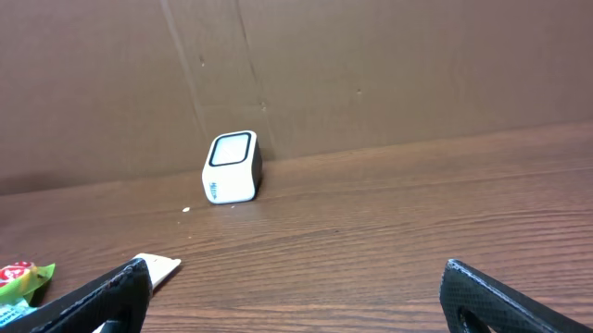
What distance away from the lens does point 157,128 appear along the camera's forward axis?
0.679 m

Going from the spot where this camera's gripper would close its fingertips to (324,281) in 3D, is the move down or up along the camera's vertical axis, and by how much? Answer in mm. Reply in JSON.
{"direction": "down", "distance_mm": 94}

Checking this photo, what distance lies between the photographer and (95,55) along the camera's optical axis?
2.053 ft

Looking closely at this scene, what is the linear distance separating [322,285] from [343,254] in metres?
0.051

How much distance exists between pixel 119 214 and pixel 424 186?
1.822ft

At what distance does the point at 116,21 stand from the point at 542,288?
772mm

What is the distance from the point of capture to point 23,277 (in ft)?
1.200

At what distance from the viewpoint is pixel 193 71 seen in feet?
2.011

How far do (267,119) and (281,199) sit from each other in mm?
201

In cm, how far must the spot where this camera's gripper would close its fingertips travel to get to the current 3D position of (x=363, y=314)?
22.9

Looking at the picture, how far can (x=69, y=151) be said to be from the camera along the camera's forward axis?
29.06 inches

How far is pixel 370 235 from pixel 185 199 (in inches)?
14.39

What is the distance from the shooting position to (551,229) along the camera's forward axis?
1.099 ft

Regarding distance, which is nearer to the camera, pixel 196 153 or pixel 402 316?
pixel 402 316

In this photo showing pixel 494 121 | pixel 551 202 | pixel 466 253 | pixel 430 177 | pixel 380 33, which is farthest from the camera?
pixel 494 121

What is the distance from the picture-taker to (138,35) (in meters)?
0.596

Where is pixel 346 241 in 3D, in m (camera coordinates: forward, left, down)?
(0.383, -0.067, 0.098)

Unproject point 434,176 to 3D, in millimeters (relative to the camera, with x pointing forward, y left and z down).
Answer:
(482, -226, 18)

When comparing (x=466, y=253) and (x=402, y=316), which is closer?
(x=402, y=316)

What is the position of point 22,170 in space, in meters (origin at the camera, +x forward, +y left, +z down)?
(0.785, 0.715, 0.014)

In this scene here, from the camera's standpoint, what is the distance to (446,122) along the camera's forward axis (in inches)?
23.24

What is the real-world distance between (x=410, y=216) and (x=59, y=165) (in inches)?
32.98

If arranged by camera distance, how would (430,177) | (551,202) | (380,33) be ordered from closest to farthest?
(551,202) → (430,177) → (380,33)

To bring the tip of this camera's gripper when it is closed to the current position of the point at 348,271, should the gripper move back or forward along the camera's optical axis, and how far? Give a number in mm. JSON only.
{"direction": "forward", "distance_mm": 243}

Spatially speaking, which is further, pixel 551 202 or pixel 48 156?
pixel 48 156

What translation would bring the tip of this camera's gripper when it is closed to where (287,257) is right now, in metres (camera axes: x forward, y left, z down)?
(0.282, 0.007, 0.081)

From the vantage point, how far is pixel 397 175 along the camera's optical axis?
50.7 centimetres
